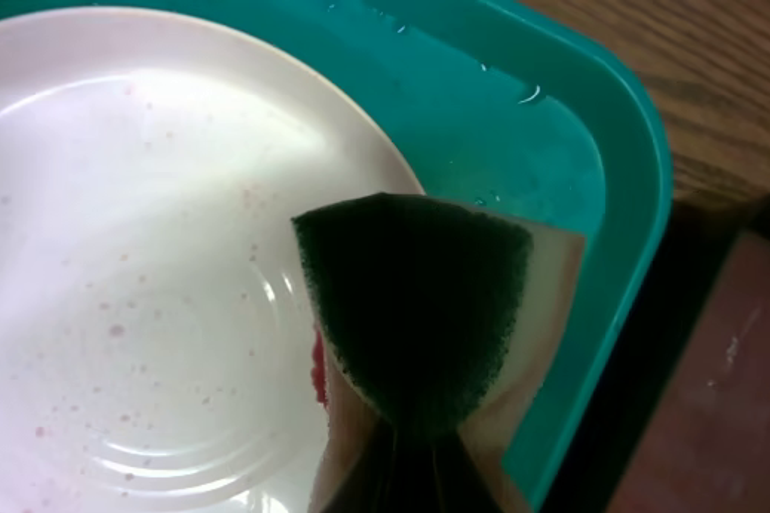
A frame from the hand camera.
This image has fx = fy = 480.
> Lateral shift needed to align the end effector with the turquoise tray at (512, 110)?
right by 0.033 m
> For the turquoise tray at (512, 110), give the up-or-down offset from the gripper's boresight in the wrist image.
up by 0.052 m
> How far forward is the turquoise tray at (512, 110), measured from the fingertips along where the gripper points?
about 0.094 m
